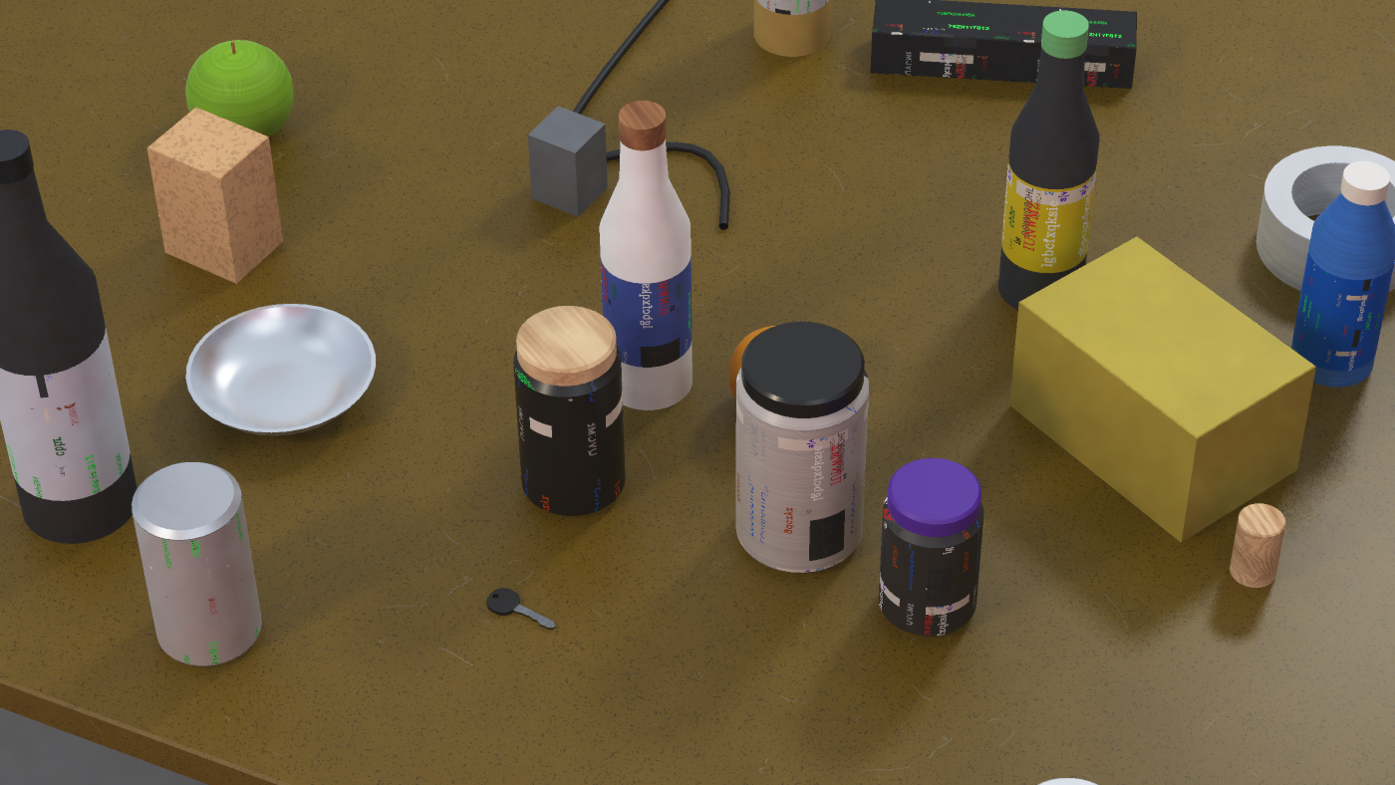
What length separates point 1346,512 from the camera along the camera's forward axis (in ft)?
6.367

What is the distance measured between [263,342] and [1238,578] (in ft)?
2.244

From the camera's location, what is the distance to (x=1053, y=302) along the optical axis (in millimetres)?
1949

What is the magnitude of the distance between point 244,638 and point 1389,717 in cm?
70.9

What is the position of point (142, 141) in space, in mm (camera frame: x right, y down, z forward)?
(-418, -189, 2233)

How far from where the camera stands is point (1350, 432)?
1995 mm

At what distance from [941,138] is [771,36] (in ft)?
0.547

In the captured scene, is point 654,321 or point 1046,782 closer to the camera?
point 1046,782

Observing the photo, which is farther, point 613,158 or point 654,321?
point 613,158

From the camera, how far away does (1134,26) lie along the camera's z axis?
2263mm

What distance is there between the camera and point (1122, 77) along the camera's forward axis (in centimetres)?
226.3

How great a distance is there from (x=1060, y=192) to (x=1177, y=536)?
0.253 meters

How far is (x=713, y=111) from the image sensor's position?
7.398ft

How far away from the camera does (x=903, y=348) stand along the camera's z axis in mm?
2059

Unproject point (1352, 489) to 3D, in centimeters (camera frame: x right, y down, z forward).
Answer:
(43.3, 6.4, 195.6)

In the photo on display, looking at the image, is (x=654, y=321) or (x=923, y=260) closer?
(x=654, y=321)

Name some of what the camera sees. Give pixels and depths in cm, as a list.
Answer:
- can (197, 563): 178.2 cm
- block (568, 160): 213.3 cm

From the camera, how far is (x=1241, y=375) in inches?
74.69
